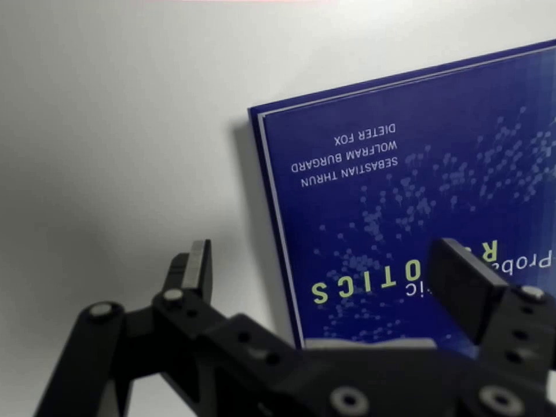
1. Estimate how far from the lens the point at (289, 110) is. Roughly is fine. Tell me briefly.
9in.
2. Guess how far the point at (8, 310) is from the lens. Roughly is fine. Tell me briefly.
Around 10in.
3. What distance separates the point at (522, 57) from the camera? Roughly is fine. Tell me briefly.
I'd say 9in.
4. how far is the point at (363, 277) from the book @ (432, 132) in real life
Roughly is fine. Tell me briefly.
Best guess: 4in.
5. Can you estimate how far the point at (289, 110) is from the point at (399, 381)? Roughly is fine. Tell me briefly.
It comes to 6in.
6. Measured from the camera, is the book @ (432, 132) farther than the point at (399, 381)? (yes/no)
yes
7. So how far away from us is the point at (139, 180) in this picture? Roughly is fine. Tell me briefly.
Its depth is about 10in.
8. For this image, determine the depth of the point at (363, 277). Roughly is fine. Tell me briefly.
Estimated at 10in.
